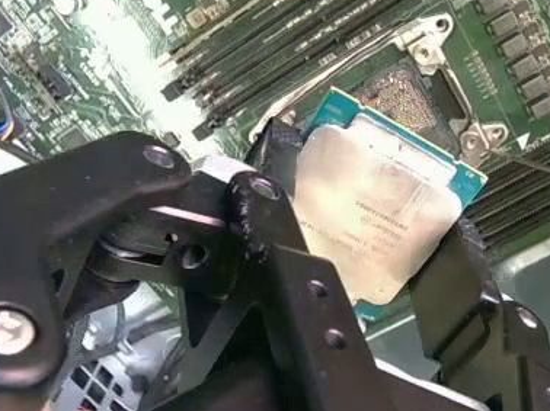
Where along the depth axis is point 294,22, counting from the camera? Reply in plain English.
Answer: Roughly 0.246 meters from the viewpoint.
Where along the depth axis is point 207,238, counting from the camera? Reply in plain English.
Answer: Roughly 0.109 meters from the viewpoint.
Where along the depth axis is point 440,225, counting from the camera? Reply in plain English.
Answer: Roughly 0.145 meters from the viewpoint.
Where along the depth axis is point 224,400, counting from the camera? Reply in plain English.
Answer: Roughly 0.072 meters from the viewpoint.
Where along the depth axis is point 29,151, counting from the camera? Reply in plain English.
Answer: Roughly 0.281 meters from the viewpoint.
